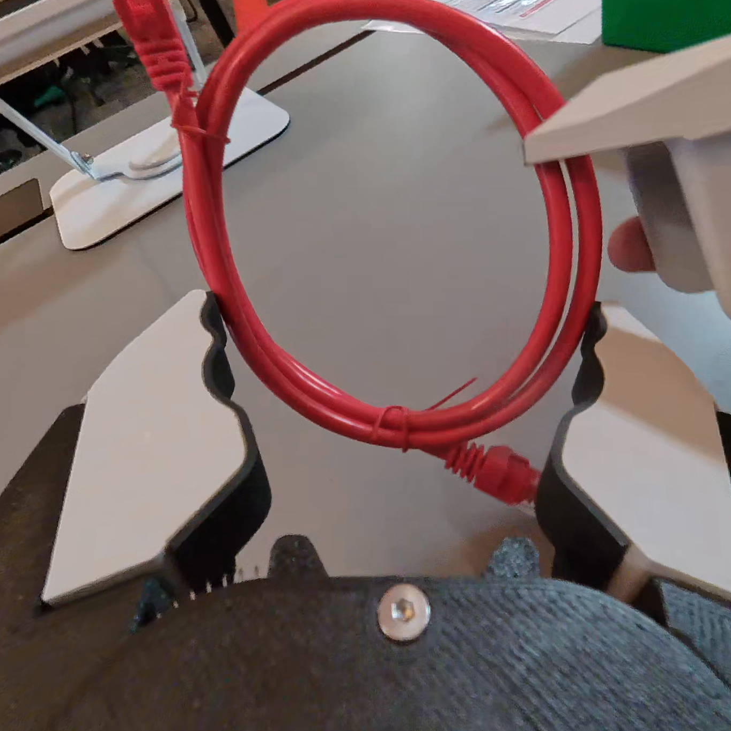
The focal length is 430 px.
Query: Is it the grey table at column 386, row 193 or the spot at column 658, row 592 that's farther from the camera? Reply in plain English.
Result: My answer is the grey table at column 386, row 193.
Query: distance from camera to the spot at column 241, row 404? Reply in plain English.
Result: That's 240 mm.
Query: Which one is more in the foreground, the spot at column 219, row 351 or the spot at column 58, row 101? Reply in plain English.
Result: The spot at column 219, row 351 sits closer.
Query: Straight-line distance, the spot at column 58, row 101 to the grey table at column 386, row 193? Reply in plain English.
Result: Around 3901 mm.
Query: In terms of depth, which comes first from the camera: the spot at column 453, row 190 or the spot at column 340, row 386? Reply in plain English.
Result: That would be the spot at column 340, row 386.
